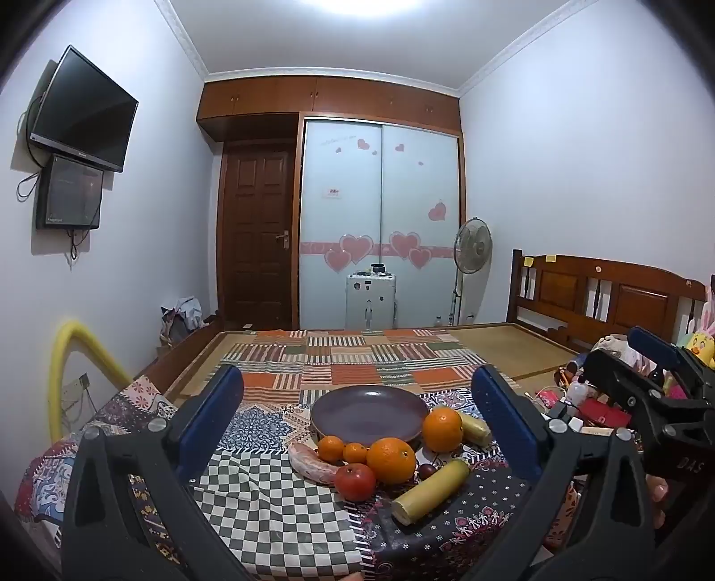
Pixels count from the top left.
[request] Find the real distance, not the image one, between the patterned cloth seen at (277, 505) and the point at (261, 176). I need it in feet. Digits only.
[reply] 9.7
[request] whether the patterned cloth seen at (277, 505) is farther from the viewer than the point at (422, 373)
Reply YES or NO.
[reply] NO.
[request] hey which is further back, the point at (191, 282) or the point at (261, 176)
[reply] point at (261, 176)
[request] Assess if the point at (153, 384) is at a larger distance from the camera than the point at (298, 185). Reply YES or NO.
[reply] NO.
